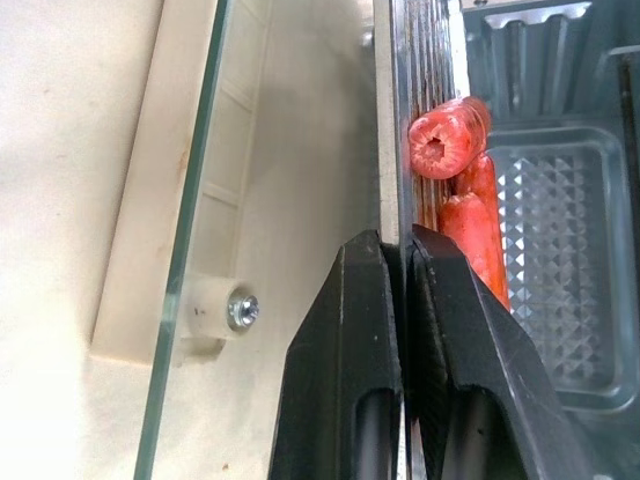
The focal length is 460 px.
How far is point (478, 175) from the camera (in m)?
0.154
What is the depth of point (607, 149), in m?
0.332
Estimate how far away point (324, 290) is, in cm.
7.1
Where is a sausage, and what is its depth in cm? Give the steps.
Pixel: (446, 135)
Edges: (433, 109), (466, 166)
Apparent span = √((466 − 433)² + (166 − 109)²) = 66 px
Real span ≈ 1.5 cm
Distance from the camera = focal length × real span / apparent span = 460 × 1.5 / 66 = 10.5 cm
